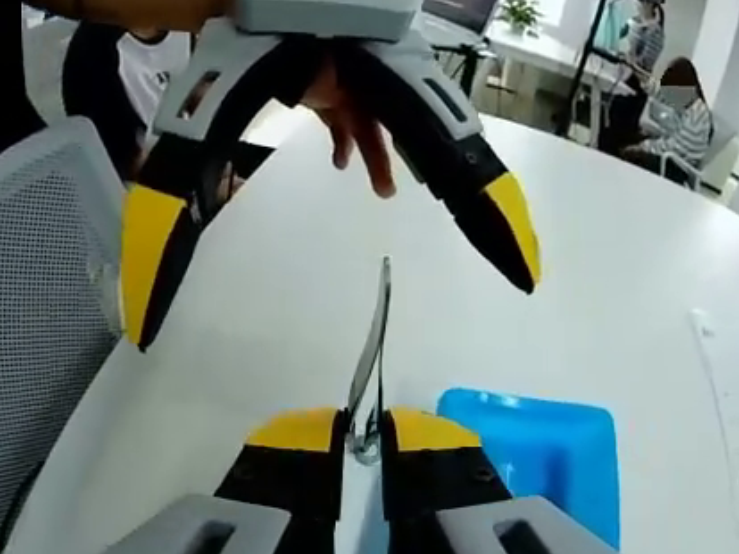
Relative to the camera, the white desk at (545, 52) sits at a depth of 73.0 in.
